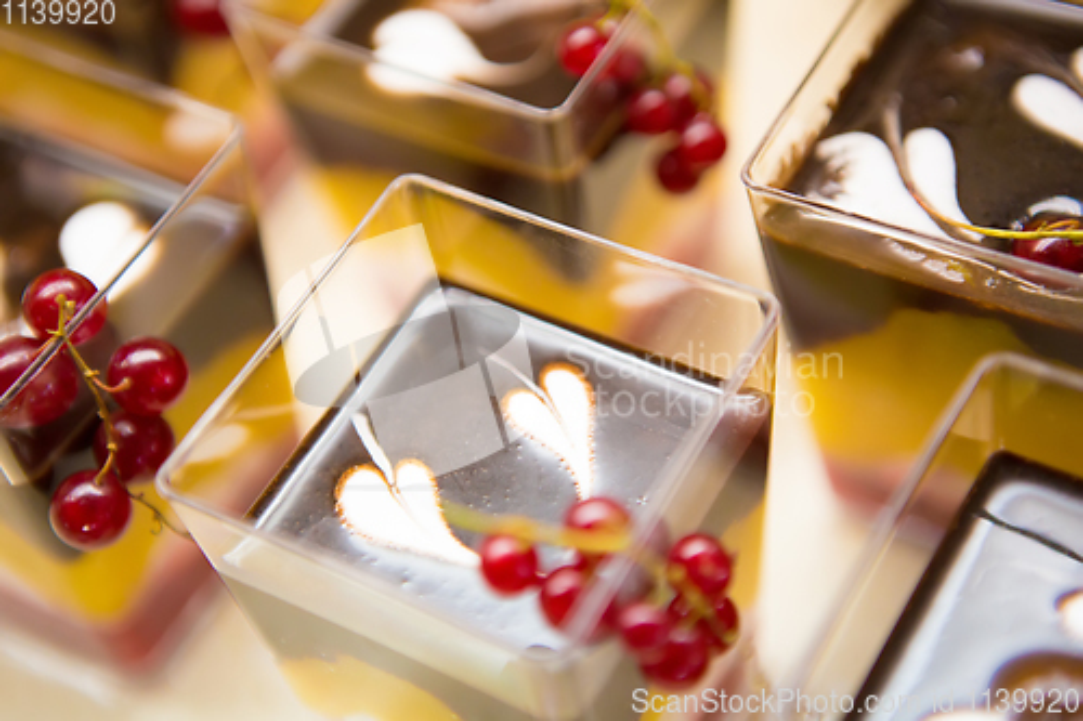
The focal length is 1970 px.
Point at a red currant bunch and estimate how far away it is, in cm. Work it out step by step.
Position in the image: (637, 609)
Endpoints: (484, 542), (737, 631)
Span in pixels = √((737 − 484)² + (631 − 542)²) = 268 px
Actual span ≈ 3.2 cm
Distance = focal length × actual span ÷ span in pixels = 1970 × 3.2 ÷ 268 = 23.5 cm
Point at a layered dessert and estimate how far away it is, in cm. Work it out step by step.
Position in the image: (494, 468)
Endpoints: (178, 507), (767, 438)
Span in pixels = √((767 − 178)² + (507 − 438)²) = 593 px
Actual span ≈ 7.7 cm
Distance = focal length × actual span ÷ span in pixels = 1970 × 7.7 ÷ 593 = 25.6 cm
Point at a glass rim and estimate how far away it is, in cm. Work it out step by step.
Position in the image: (377, 581)
Endpoints: (161, 490), (776, 330)
Span in pixels = √((776 − 161)² + (490 − 330)²) = 635 px
Actual span ≈ 7.5 cm
Distance = focal length × actual span ÷ span in pixels = 1970 × 7.5 ÷ 635 = 23.3 cm
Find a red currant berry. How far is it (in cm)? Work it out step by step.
Position in the image: (50, 306)
Endpoints: (24, 293), (105, 315)
Span in pixels = √((105 − 24)² + (315 − 293)²) = 84 px
Actual span ≈ 1.1 cm
Distance = focal length × actual span ÷ span in pixels = 1970 × 1.1 ÷ 84 = 25.8 cm
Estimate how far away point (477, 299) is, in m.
0.274
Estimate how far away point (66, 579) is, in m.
0.271
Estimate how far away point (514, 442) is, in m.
0.262
